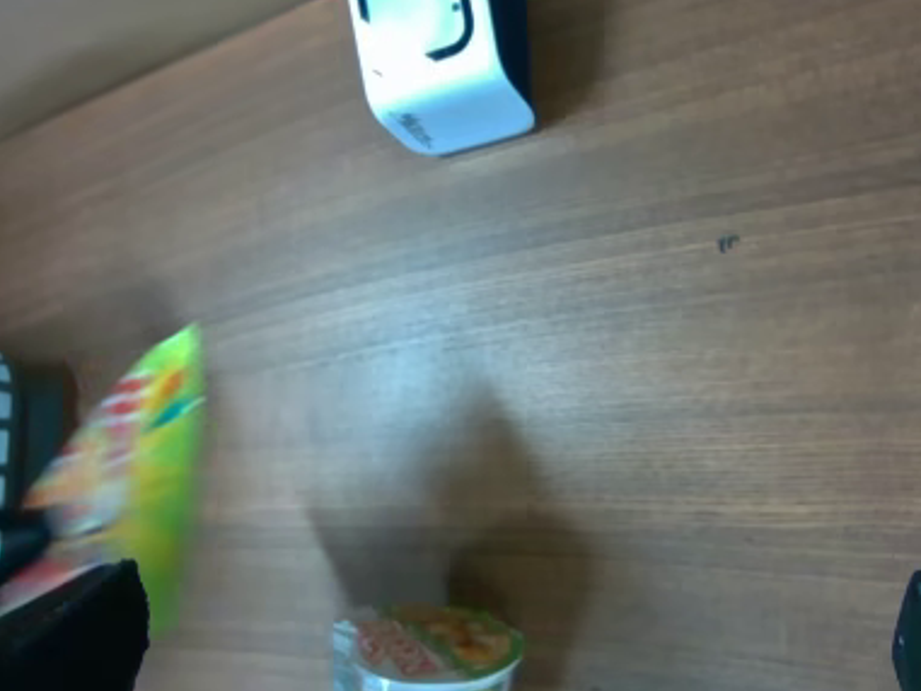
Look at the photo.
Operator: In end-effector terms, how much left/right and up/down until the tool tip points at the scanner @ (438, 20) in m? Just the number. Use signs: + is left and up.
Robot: (0.046, 0.043)
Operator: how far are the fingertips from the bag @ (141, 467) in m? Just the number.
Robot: 0.302
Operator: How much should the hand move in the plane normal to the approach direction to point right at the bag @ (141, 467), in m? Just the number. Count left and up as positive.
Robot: (0.168, -0.131)
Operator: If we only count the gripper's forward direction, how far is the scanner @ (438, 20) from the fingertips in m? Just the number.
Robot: 0.376
